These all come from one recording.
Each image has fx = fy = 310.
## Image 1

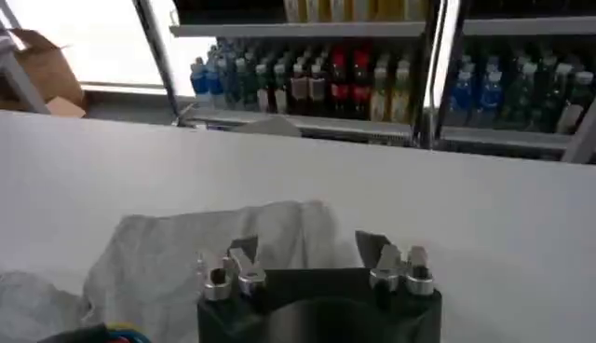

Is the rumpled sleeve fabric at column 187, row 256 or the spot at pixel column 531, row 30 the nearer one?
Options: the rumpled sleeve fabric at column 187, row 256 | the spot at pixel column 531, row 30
the rumpled sleeve fabric at column 187, row 256
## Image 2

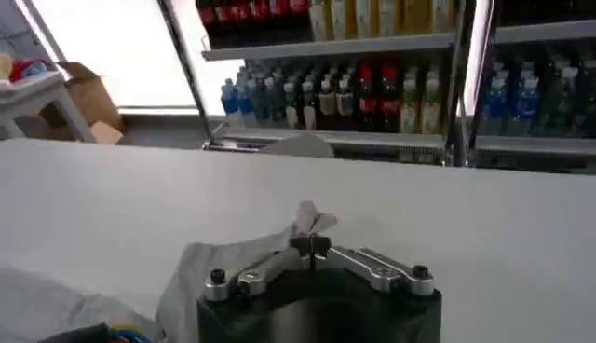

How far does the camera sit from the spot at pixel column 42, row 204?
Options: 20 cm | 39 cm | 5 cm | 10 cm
39 cm
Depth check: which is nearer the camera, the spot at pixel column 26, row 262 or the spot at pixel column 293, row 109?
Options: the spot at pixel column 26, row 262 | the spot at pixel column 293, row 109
the spot at pixel column 26, row 262
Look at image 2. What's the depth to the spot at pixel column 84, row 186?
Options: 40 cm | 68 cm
40 cm
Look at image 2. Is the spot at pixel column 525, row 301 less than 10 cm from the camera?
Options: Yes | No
No
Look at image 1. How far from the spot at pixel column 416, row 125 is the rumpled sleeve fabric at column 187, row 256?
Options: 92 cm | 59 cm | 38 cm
92 cm
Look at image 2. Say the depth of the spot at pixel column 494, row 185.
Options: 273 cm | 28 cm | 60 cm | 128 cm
28 cm
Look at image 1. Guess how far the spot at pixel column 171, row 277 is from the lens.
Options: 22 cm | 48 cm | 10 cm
22 cm
